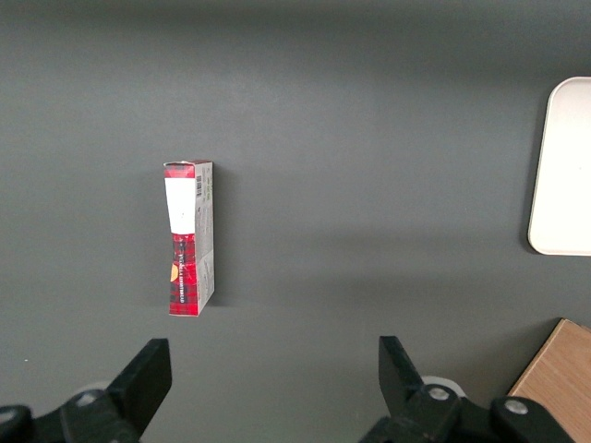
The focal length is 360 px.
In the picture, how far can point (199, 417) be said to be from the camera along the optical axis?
0.596 m

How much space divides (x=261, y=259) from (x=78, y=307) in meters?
0.298

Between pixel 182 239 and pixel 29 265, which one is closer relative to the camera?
pixel 182 239

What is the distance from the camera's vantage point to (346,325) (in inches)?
22.40

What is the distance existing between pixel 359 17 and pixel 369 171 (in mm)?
208

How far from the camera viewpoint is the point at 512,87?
1.651 ft

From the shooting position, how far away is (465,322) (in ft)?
1.870

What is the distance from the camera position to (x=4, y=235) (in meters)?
0.491

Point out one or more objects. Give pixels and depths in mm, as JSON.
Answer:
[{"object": "red-and-grey rectangular carton", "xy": [189, 239], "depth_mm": 442}]

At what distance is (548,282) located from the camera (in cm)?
56.1

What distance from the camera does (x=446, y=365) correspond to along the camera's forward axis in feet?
1.929

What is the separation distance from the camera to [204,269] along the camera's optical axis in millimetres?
492

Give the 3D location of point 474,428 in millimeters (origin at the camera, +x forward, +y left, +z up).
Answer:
(93, -46, -53)

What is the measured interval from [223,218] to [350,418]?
0.397 metres

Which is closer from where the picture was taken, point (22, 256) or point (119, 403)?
point (119, 403)

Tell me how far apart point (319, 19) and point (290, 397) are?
0.576 metres

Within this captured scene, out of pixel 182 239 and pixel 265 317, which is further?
pixel 265 317

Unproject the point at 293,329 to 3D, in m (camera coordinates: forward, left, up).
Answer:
(0.569, 0.008, -0.163)
